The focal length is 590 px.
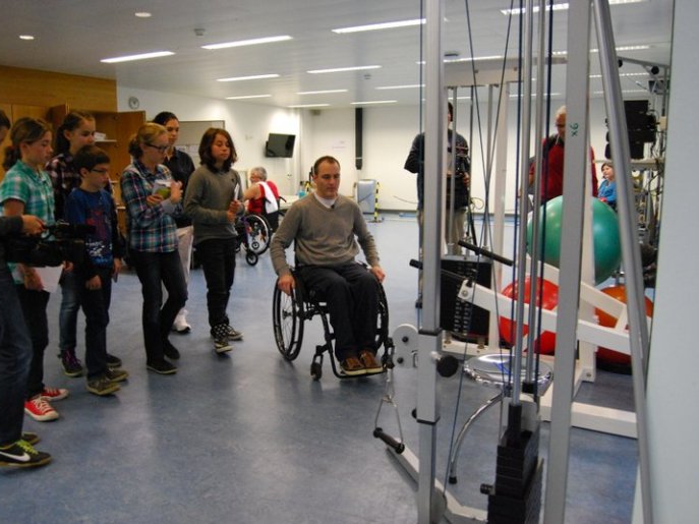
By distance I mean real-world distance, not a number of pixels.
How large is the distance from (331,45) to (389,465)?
5.32 meters

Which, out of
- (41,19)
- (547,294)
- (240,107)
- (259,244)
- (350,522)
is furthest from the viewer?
(240,107)

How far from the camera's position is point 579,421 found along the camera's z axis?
2.61 metres

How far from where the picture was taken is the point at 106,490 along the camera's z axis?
6.76 ft

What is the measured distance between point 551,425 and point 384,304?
186cm

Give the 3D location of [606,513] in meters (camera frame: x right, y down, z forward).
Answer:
(0.83, 0.81, 1.95)

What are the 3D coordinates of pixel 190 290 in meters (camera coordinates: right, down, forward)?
(-1.42, 0.25, 5.28)

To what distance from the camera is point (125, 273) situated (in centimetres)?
626

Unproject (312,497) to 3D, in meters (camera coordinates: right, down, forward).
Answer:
(-0.13, 0.80, 2.02)

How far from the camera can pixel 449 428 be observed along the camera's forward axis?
2.56m

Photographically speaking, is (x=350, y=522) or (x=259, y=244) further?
(x=259, y=244)

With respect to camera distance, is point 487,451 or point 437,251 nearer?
point 437,251

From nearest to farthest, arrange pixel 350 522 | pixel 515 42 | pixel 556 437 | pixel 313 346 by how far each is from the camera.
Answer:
pixel 556 437 < pixel 350 522 < pixel 313 346 < pixel 515 42

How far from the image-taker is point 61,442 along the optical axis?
95.1 inches

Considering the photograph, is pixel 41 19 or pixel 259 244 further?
pixel 259 244

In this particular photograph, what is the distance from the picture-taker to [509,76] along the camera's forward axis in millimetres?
3188

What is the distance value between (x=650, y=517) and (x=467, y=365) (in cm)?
93

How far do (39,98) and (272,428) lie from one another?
7345 millimetres

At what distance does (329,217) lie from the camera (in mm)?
3213

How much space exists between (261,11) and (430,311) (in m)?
4.32

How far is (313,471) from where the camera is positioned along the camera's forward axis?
7.20ft

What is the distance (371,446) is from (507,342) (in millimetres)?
1229

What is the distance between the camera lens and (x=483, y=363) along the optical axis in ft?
6.92
